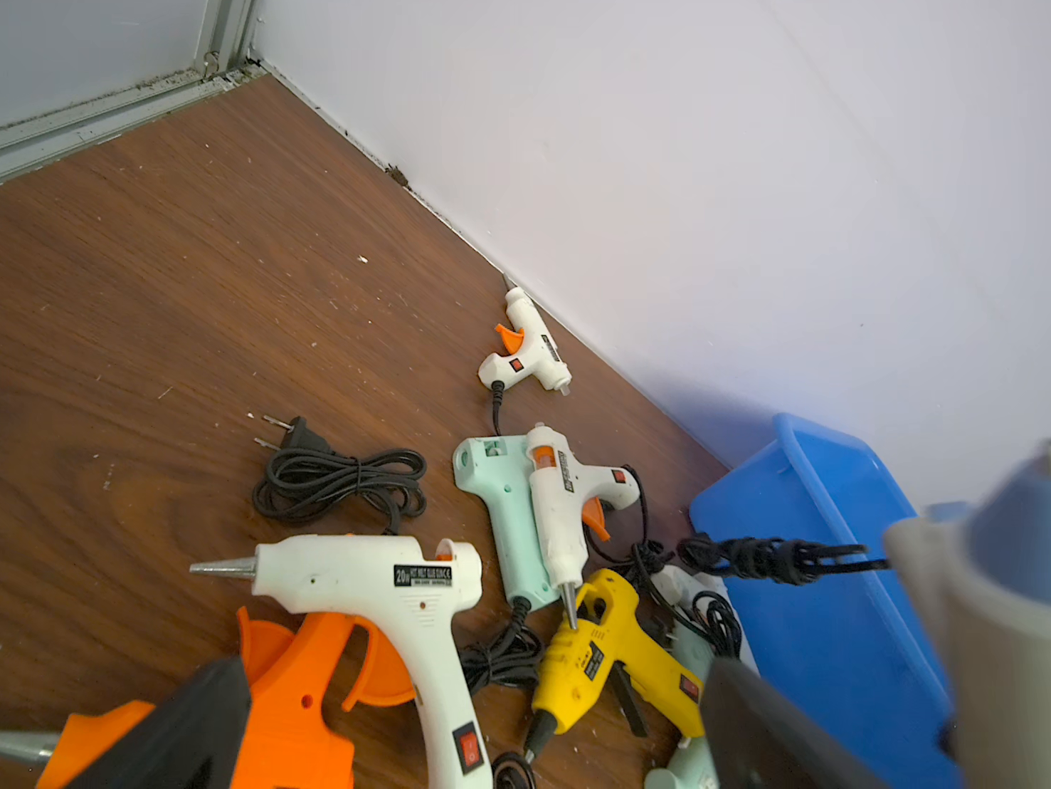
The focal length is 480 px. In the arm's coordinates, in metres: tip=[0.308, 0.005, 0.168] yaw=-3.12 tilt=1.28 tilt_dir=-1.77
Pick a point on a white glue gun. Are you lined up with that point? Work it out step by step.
White glue gun: at (367, 577)
Going straight down, the gripper lands at: (234, 765)
Error right in the picture ≈ 0.023 m
Error up in the picture ≈ 0.059 m
Picture right, in the arm's axes = (cos(yaw), sin(yaw)) = (cos(-3.12), sin(-3.12)) = (-1.000, -0.022)
Picture up, in the arm's axes = (-sin(yaw), cos(yaw)) = (0.022, -1.000)
Move = error right × picture right + error up × picture up = 0.023 × (-1.000, -0.022) + 0.059 × (0.022, -1.000) = (-0.022, -0.060) m
New position = tip + move = (0.308, 0.005) + (-0.022, -0.060) = (0.286, -0.055) m
Length of the move = √((-0.022)² + (-0.060)²) = 0.064 m
Lined up (within 0.02 m)? 0.064 ≥ 0.02, so no
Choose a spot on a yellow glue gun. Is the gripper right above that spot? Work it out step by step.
Yellow glue gun: at (609, 641)
Going straight down, the gripper lands at: (234, 765)
Error right in the picture ≈ 0.199 m
Error up in the picture ≈ 0.069 m
Picture right, in the arm's axes = (cos(yaw), sin(yaw)) = (cos(-3.12), sin(-3.12)) = (-1.000, -0.022)
Picture up, in the arm's axes = (-sin(yaw), cos(yaw)) = (0.022, -1.000)
Move = error right × picture right + error up × picture up = 0.199 × (-1.000, -0.022) + 0.069 × (0.022, -1.000) = (-0.197, -0.073) m
New position = tip + move = (0.308, 0.005) + (-0.197, -0.073) = (0.111, -0.068) m
Length of the move = √((-0.197)² + (-0.073)²) = 0.210 m
Lined up (within 0.02 m)? 0.210 ≥ 0.02, so no
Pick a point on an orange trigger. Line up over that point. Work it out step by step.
Orange trigger: at (595, 517)
Going straight down, the gripper lands at: (234, 765)
Error right in the picture ≈ 0.192 m
Error up in the picture ≈ 0.142 m
Picture right, in the arm's axes = (cos(yaw), sin(yaw)) = (cos(-3.12), sin(-3.12)) = (-1.000, -0.022)
Picture up, in the arm's axes = (-sin(yaw), cos(yaw)) = (0.022, -1.000)
Move = error right × picture right + error up × picture up = 0.192 × (-1.000, -0.022) + 0.142 × (0.022, -1.000) = (-0.189, -0.146) m
New position = tip + move = (0.308, 0.005) + (-0.189, -0.146) = (0.119, -0.141) m
Length of the move = √((-0.189)² + (-0.146)²) = 0.239 m
Lined up already (within 0.02 m)? 0.239 ≥ 0.02, so no
